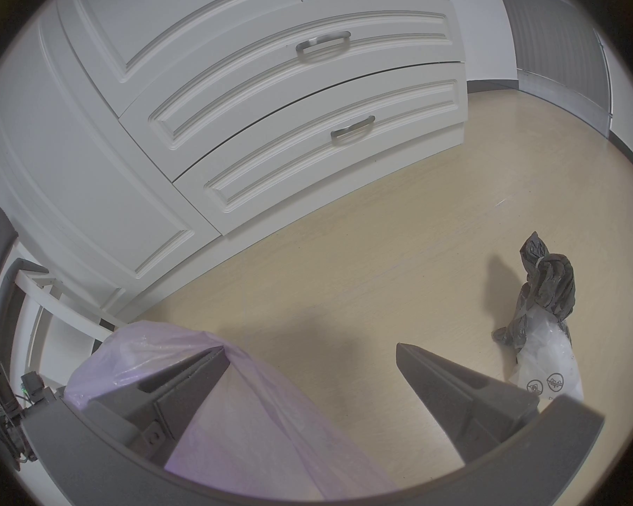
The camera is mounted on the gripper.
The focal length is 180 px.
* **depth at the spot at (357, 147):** 0.387 m
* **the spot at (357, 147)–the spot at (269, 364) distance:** 0.490 m
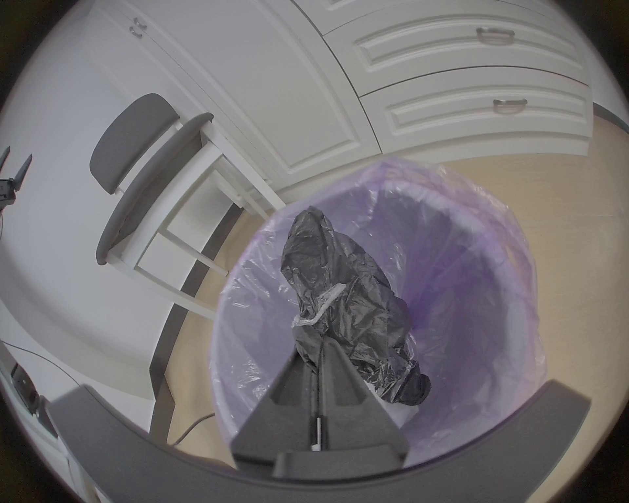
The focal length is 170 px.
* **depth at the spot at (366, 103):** 0.346 m
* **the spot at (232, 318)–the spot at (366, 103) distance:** 0.540 m
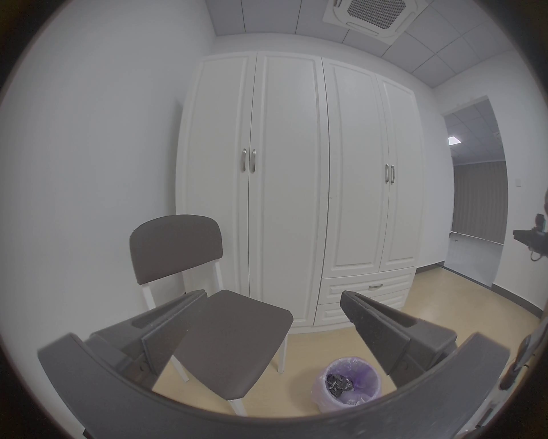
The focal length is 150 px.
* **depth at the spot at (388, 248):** 0.771 m
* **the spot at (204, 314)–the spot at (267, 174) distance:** 0.659 m
